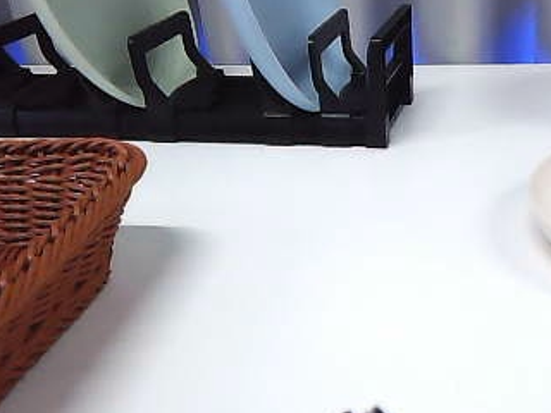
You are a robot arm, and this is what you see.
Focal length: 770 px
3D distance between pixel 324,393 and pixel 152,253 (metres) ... 0.17
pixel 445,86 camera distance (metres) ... 0.70
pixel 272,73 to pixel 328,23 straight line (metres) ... 0.09
